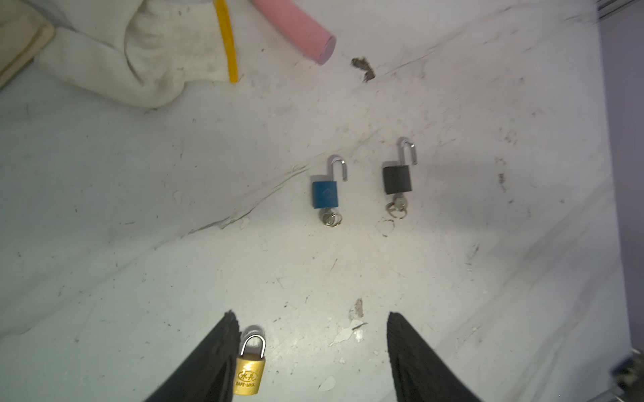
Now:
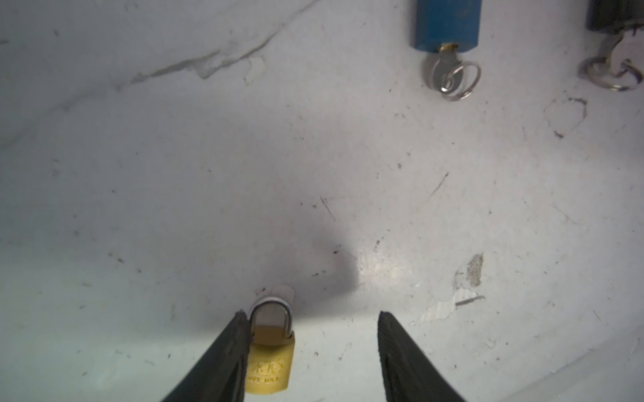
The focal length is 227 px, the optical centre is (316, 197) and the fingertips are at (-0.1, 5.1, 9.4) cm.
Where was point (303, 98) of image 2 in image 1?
[266, 232]
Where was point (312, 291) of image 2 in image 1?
[274, 331]
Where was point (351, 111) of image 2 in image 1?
[288, 235]
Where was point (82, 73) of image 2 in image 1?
[165, 232]
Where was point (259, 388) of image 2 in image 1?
[242, 390]
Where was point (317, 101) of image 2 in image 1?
[273, 233]
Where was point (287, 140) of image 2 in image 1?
[259, 251]
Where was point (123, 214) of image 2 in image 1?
[175, 298]
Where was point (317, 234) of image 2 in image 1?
[275, 297]
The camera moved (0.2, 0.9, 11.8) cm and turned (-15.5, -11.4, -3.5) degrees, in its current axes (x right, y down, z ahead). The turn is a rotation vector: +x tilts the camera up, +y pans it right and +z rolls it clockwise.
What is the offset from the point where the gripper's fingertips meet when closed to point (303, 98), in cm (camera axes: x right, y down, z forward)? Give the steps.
In image 1: (266, 232)
Lens distortion: small, but non-square pixels can throw off triangulation
Depth by eye ≈ 9.2 cm
Right of the camera ≈ -0.5 cm
Down from the camera ≈ -3.8 cm
From the fingertips = (right, down, depth) − fingertips = (-0.5, -3.8, 9.2) − (-0.1, 5.1, 9.4) = (-0.4, -8.9, -0.2) cm
Between the fingers? no
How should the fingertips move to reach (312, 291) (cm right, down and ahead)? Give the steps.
In image 1: (274, 331)
Lens distortion: small, but non-square pixels can throw off triangulation
Depth by eye ≈ 10.9 cm
Right of the camera ≈ -0.2 cm
Down from the camera ≈ 4.2 cm
From the fingertips = (right, down, depth) − fingertips = (-0.2, 4.2, 10.9) − (-0.1, 5.1, 9.4) = (-0.1, -0.9, 1.5) cm
Between the fingers? no
